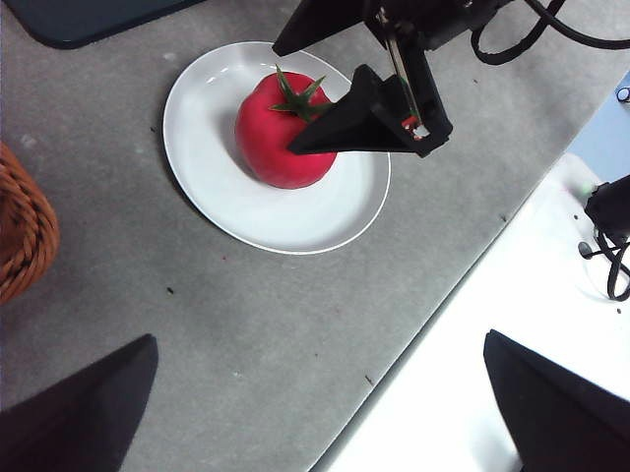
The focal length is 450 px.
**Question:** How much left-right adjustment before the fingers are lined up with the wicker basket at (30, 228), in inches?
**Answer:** Just about 5.8 inches to the left.

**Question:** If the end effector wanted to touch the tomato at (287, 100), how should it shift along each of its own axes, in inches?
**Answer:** Move the gripper 1.0 inches to the left, 2.0 inches up and 8.8 inches forward.

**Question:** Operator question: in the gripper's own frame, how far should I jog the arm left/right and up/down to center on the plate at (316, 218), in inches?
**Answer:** The sideways and vertical offset from the gripper's axis to the plate at (316, 218) is 0.2 inches to the left and 1.7 inches down.

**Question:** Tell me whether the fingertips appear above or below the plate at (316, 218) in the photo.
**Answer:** The fingertips appear below the plate at (316, 218) in the photo.

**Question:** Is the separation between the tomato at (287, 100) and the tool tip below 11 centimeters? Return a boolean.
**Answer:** false

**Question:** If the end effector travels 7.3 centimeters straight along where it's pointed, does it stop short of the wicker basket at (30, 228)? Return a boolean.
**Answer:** true

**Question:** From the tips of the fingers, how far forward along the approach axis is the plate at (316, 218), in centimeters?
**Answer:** Around 24.0 centimeters forward.

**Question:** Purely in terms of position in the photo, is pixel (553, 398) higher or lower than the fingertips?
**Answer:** Pixel (553, 398) is lower in the photo.

